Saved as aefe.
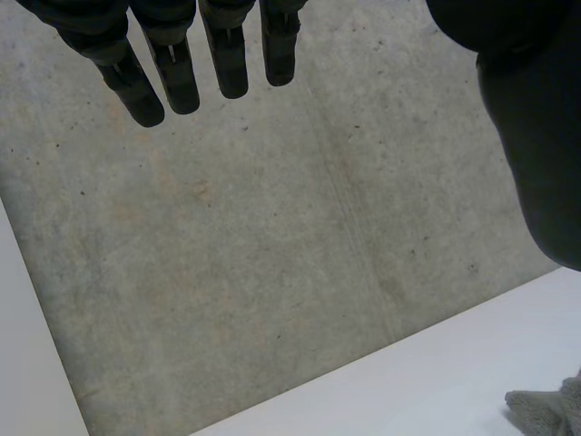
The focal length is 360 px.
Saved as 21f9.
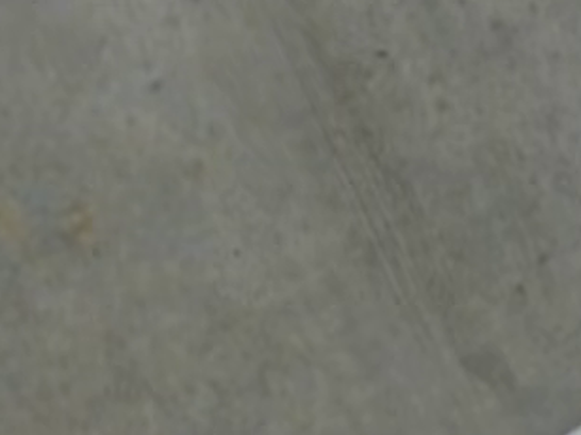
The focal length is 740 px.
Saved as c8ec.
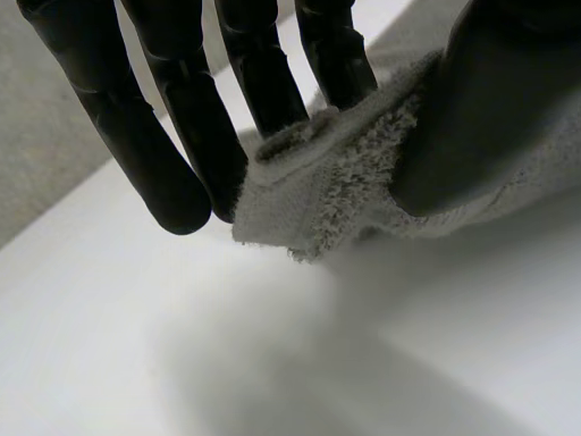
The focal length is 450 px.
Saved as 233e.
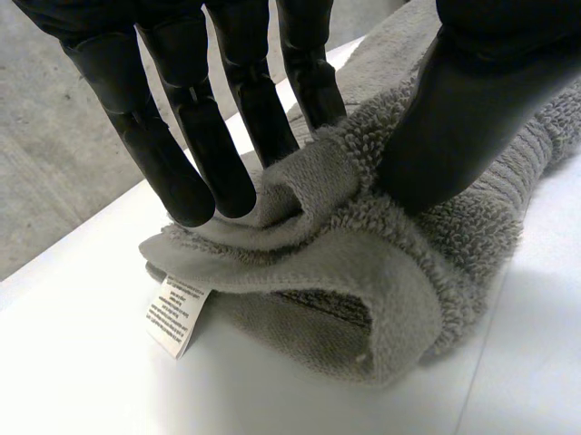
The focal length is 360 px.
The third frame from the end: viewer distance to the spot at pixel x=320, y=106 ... 71 cm
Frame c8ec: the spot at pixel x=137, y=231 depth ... 42 cm
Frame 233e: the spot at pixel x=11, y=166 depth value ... 45 cm
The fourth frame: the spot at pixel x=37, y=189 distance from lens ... 47 cm
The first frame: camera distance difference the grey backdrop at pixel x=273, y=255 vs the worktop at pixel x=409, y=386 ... 13 cm
